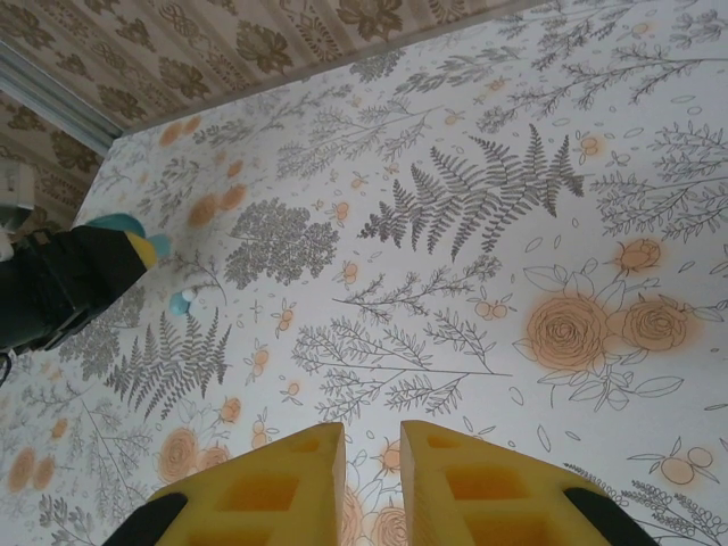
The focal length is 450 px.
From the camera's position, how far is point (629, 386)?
215mm

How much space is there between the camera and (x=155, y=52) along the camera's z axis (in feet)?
1.775

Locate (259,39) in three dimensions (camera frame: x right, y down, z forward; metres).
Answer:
(-0.119, -0.259, 0.489)

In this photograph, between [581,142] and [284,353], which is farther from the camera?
[284,353]

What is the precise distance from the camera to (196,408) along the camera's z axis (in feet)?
1.141

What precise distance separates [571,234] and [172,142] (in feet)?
1.622

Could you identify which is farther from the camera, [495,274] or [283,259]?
[283,259]

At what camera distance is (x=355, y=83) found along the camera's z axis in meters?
0.423

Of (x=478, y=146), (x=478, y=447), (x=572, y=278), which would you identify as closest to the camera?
(x=478, y=447)

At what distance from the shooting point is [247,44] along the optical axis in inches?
19.68

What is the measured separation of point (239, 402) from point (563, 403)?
0.224 metres

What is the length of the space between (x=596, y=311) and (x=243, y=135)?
395mm

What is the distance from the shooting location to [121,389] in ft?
1.326

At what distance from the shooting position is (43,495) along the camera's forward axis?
395 millimetres

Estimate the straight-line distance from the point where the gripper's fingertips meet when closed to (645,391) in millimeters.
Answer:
178

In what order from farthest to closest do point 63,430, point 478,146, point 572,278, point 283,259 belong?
1. point 63,430
2. point 283,259
3. point 478,146
4. point 572,278

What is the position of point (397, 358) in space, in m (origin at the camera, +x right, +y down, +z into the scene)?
(0.019, 0.055, 0.282)

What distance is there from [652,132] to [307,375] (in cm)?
26.7

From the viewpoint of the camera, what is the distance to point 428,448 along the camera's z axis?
0.076 metres

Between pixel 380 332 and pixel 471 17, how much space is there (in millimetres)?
297

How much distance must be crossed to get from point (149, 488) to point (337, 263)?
0.737 ft

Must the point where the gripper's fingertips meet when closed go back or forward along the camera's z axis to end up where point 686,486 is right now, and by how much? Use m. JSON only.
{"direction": "forward", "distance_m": 0.096}

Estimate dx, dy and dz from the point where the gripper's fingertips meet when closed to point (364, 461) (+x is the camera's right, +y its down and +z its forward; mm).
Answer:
(-3, 77, 171)

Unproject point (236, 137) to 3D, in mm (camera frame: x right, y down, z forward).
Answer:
(-145, -150, 490)

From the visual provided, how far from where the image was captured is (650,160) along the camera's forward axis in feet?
0.840

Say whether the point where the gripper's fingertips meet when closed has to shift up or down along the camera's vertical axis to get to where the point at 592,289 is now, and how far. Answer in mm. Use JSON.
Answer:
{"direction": "up", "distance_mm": 26}

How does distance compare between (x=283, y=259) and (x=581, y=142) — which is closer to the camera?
(x=581, y=142)
